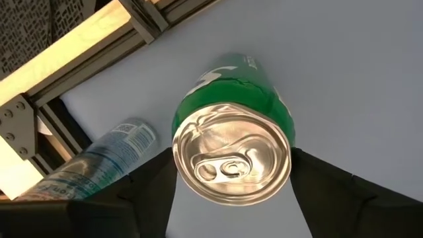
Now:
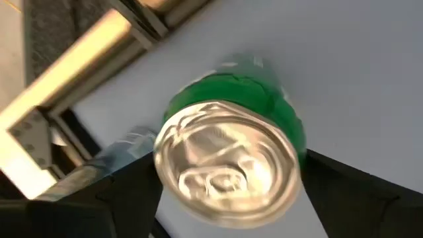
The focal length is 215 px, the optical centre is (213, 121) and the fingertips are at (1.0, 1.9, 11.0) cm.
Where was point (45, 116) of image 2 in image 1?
[31, 104]
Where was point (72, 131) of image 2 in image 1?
[60, 120]
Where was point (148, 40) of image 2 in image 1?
[149, 34]
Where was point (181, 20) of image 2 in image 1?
[182, 17]
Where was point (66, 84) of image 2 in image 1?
[57, 73]
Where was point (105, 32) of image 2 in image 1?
[104, 22]
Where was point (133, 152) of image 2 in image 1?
[128, 141]
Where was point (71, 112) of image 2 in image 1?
[60, 100]
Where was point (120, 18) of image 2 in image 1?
[121, 10]
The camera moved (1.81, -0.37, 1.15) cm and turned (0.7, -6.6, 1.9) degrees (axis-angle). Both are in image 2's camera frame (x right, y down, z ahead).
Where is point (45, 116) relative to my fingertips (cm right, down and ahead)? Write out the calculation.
Match in image 1: (31, 104)
Lens distortion: small
Corrected for the turn = (31, 104) rotated by (-0.7, 6.6, -1.9) degrees = (70, 113)
Disparity in x = 70 - 45 = 25 px
Pixels from centre = 70 - 213 = -143 px
Depth = (focal length * move right - pixels from centre * move ahead) / disparity = (215 * 1.81 - (-143) * 1.15) / 25 = (389.15 - (-164.45)) / 25 = 553.6 / 25 = 22.1 cm
Right of the camera: about -17.5 cm
Down from the camera: about -0.5 cm
From the fingertips = (right, down, depth) - fingertips = (-17.5, -0.5, 22.1) - (1.0, 1.9, 11.0) = (-18.5, -2.4, 11.1) cm
Would the fingertips close on that exact spot? no
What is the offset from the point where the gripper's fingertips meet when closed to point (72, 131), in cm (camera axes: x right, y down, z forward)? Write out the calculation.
Match in image 1: (60, 120)
Lens distortion: small
Corrected for the turn = (60, 120) rotated by (-0.7, 6.6, -1.9) degrees = (95, 127)
Disparity in x = 95 - 72 = 23 px
Pixels from centre = 95 - 213 = -118 px
Depth = (focal length * move right - pixels from centre * move ahead) / disparity = (215 * 1.81 - (-118) * 1.15) / 23 = (389.15 - (-135.7)) / 23 = 524.85 / 23 = 22.8 cm
Right of the camera: about -15.2 cm
Down from the camera: about 1.1 cm
From the fingertips = (right, down, depth) - fingertips = (-15.2, 1.1, 22.8) - (1.0, 1.9, 11.0) = (-16.2, -0.8, 11.8) cm
Would the fingertips close on that exact spot? no
